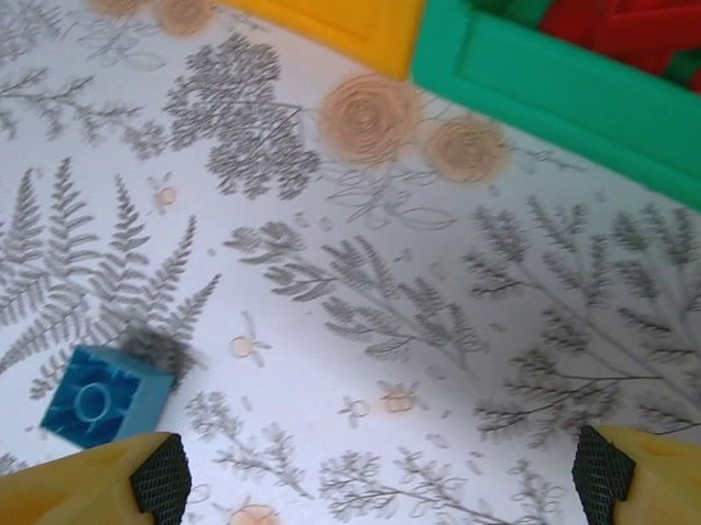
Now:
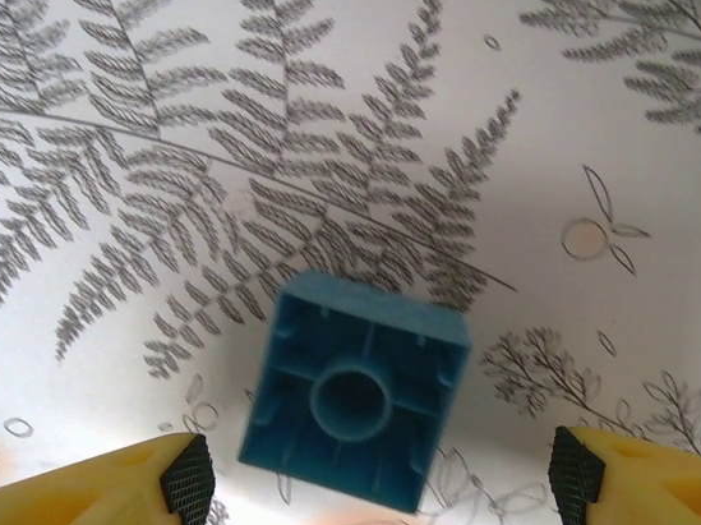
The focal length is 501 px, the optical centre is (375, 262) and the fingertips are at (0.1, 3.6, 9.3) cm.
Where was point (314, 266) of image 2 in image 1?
[119, 347]
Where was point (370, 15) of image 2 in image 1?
[165, 236]
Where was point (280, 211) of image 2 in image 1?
[110, 319]
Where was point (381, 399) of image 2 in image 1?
[104, 402]
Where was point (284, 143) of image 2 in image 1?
[118, 288]
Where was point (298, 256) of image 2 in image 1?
[113, 341]
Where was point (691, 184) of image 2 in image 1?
[290, 324]
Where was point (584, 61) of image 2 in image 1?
[248, 264]
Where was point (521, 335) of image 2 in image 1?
[207, 394]
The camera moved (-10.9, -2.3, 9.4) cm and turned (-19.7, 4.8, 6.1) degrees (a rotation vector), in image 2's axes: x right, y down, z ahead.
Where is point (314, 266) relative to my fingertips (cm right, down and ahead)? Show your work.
Same point in image 1: (119, 347)
Lens distortion: small
Corrected for the turn = (119, 347) rotated by (19.7, -4.8, -6.1) degrees = (68, 204)
Disparity in x = 68 - 314 = -246 px
Pixels from centre = 68 - 375 = -307 px
Depth = (focal length * move right - pixels from centre * move ahead) / disparity = (501 * (-10.9) - (-307) * 9.4) / (-246) = (-5460.9 - (-2885.8)) / (-246) = -2575.1 / (-246) = 10.5 cm
Right of the camera = (x - centre x) * depth / focal length = (314 - 375) * 10.5 / 501 = -1.3 cm
Down from the camera = (y - centre y) * depth / focal length = (266 - 262) * 10.5 / 501 = 0.1 cm
Offset = (right, down, depth) - fingertips = (-1.3, 0.1, 10.5) - (0.1, 3.6, 9.3) = (-1.4, -3.5, 1.2) cm
Between the fingers? no
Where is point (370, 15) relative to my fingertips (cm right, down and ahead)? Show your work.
Same point in image 1: (165, 236)
Lens distortion: small
Corrected for the turn = (165, 236) rotated by (19.7, -4.8, -6.1) degrees = (83, 77)
Disparity in x = 83 - 370 = -287 px
Pixels from centre = 83 - 375 = -292 px
Depth = (focal length * move right - pixels from centre * move ahead) / disparity = (501 * (-10.9) - (-292) * 9.4) / (-287) = (-5460.9 - (-2744.8)) / (-287) = -2716.1 / (-287) = 9.5 cm
Right of the camera = (x - centre x) * depth / focal length = (370 - 375) * 9.5 / 501 = -0.1 cm
Down from the camera = (y - centre y) * depth / focal length = (15 - 262) * 9.5 / 501 = -4.7 cm
Offset = (right, down, depth) - fingertips = (-0.1, -4.7, 9.5) - (0.1, 3.6, 9.3) = (-0.2, -8.3, 0.2) cm
Between the fingers? no
